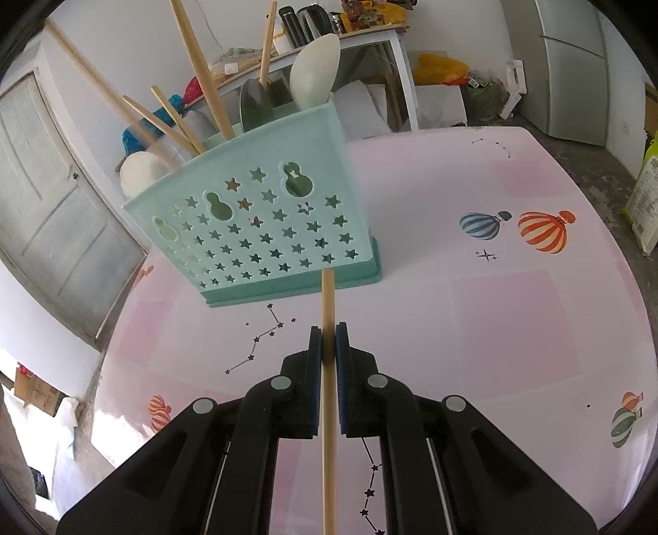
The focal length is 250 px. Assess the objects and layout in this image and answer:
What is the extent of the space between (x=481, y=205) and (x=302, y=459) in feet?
0.977

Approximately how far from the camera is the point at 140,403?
0.203 meters

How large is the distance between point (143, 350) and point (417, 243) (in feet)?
1.158

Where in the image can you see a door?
(53, 213)

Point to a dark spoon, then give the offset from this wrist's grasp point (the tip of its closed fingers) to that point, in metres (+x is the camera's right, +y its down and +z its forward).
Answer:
(253,104), offset (-0.045, -0.138, -0.004)

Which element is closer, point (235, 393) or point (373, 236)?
point (235, 393)

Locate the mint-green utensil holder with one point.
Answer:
(262, 230)

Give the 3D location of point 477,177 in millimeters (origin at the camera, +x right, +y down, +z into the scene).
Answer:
(199, -124, 272)

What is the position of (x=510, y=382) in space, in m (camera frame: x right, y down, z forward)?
(0.127, 0.076, 0.128)

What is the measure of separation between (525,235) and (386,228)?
0.152 m

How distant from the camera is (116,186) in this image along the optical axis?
1078 millimetres

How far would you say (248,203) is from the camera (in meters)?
0.152

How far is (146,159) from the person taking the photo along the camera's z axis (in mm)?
166

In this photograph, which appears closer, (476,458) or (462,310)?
(476,458)

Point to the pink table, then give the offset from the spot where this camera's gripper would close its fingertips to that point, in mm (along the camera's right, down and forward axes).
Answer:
(494, 309), offset (132, -7, 37)

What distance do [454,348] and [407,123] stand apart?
1.467 meters

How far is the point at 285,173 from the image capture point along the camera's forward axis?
0.135m

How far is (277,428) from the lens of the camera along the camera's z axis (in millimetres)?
65

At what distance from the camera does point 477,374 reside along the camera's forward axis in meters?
0.142

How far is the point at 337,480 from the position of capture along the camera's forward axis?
0.408ft

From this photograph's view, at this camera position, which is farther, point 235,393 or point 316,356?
point 235,393
